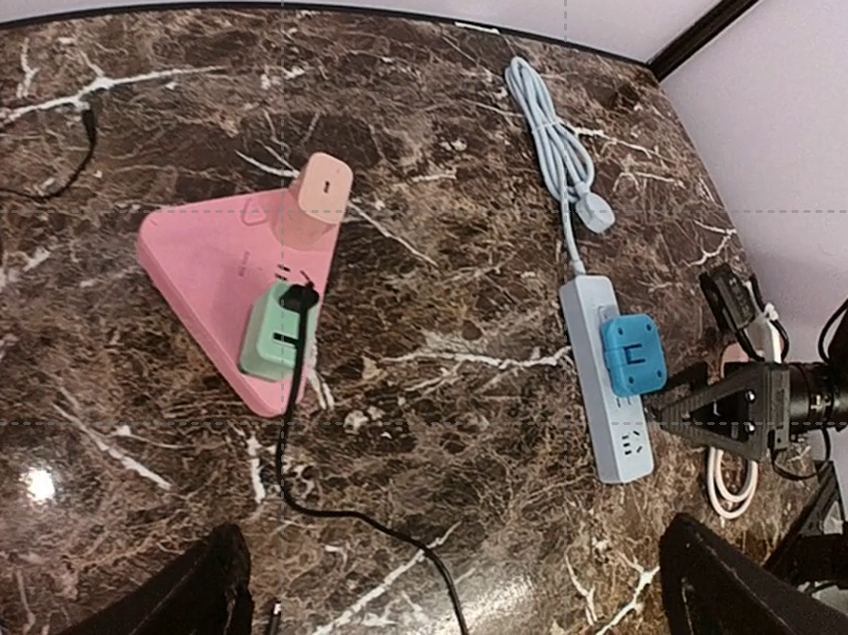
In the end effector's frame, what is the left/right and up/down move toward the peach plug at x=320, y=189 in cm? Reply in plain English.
7.2 centimetres to the left and 3.4 centimetres up, then it's aligned.
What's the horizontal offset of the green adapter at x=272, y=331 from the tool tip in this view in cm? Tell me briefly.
It's 8.3 centimetres to the left.
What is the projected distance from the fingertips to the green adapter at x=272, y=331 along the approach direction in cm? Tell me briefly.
Still 12.7 centimetres.
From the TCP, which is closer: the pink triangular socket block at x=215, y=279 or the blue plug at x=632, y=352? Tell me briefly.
Go with the pink triangular socket block.
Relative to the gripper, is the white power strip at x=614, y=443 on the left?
no
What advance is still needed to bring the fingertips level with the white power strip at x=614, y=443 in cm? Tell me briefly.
I'd say 21.4 centimetres.
